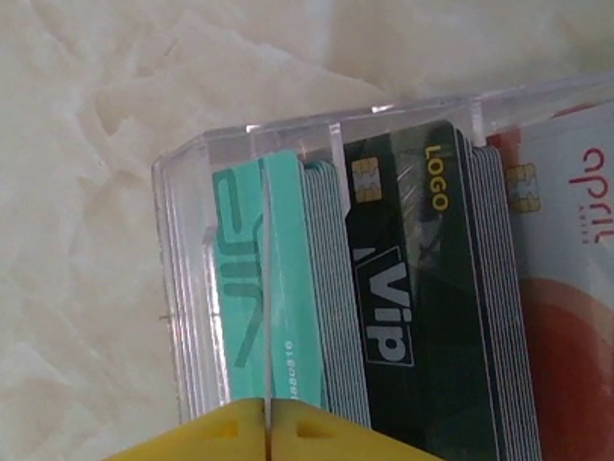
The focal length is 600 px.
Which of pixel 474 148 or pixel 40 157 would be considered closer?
pixel 474 148

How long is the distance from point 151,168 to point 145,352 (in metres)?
0.059

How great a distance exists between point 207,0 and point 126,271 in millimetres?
93

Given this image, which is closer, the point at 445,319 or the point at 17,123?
the point at 445,319

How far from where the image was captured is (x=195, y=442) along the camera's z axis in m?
0.076

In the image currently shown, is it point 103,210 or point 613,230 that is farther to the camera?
point 103,210

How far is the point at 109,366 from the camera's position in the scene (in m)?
0.185

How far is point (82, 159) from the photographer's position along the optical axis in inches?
7.31

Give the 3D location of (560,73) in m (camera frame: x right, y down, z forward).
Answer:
(0.086, -0.054, 0.206)

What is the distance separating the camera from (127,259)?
0.187 meters

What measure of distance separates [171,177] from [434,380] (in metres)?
0.098

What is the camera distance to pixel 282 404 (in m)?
0.089

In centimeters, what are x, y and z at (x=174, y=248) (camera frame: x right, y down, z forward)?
(-4.2, 0.6, 18.6)

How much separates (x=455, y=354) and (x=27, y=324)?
0.424 feet

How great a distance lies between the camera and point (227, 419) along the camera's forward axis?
3.28 inches

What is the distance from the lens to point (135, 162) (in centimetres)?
18.8

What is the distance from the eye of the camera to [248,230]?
155mm

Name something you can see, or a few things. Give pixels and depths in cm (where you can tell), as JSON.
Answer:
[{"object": "clear box", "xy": [173, 277]}, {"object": "dark VIP card", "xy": [419, 292], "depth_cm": 14.6}, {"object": "white-and-red card", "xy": [601, 322], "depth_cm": 13.1}, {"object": "teal card", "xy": [245, 277], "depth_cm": 15.8}]
